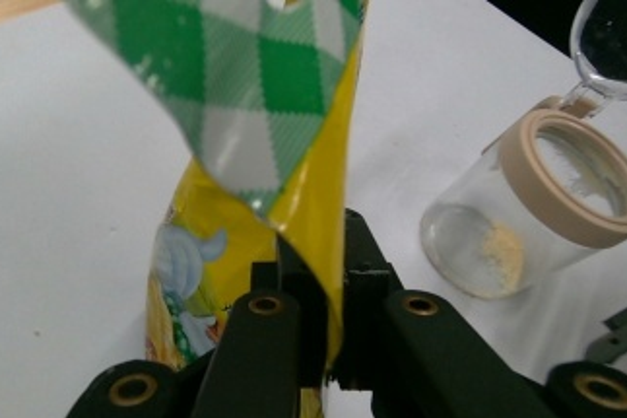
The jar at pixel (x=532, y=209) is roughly 8 centimetres across.
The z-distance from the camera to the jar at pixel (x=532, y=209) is 21 centimetres.
